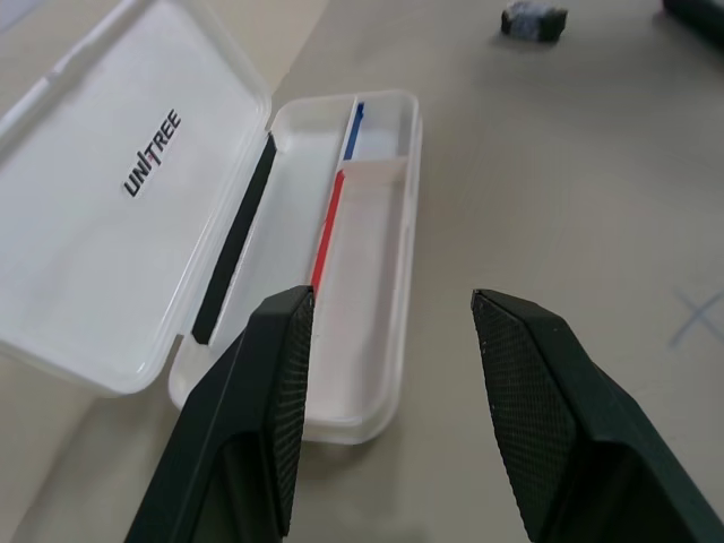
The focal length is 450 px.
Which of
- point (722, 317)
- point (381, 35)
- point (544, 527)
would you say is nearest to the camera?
point (544, 527)

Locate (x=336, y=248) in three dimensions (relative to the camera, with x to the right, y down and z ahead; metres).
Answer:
(-0.012, -0.012, 0.215)

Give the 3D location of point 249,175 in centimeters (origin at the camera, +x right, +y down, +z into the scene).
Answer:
(-6.0, -5.2, 24.0)

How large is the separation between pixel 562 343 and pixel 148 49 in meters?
0.199

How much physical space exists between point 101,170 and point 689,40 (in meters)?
0.313

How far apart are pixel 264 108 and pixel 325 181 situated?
60 mm

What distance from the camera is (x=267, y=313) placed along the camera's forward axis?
78mm

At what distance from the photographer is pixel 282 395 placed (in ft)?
0.217

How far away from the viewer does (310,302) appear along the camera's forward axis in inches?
4.09

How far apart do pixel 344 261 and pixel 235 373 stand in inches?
5.62

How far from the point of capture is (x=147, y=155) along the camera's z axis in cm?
18.1

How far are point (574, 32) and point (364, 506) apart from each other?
301mm

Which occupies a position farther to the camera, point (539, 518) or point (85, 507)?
point (85, 507)

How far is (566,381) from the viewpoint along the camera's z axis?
64mm

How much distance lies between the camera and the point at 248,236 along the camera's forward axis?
0.233 metres

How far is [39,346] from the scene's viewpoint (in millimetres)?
136

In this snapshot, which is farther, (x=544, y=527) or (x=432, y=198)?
(x=432, y=198)

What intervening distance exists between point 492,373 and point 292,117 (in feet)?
0.786

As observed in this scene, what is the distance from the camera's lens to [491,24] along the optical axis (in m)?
0.313

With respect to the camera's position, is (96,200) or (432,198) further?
(432,198)

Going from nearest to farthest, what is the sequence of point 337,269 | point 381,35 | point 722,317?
1. point 722,317
2. point 337,269
3. point 381,35

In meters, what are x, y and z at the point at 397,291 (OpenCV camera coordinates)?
(0.015, 0.007, 0.188)

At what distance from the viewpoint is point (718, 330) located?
151 millimetres
